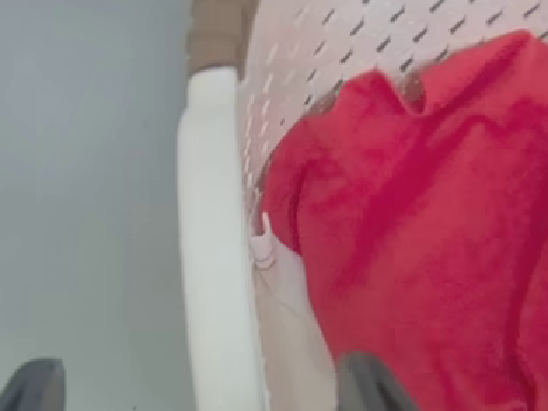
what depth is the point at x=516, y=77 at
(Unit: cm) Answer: That's 22.1 cm.
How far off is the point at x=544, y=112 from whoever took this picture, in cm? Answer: It's 22.2 cm away.
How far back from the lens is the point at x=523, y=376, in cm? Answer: Around 21.2 cm.
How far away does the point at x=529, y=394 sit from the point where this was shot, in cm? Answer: Close to 21.0 cm.
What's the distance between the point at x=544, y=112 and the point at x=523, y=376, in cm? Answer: My estimate is 8.0 cm.
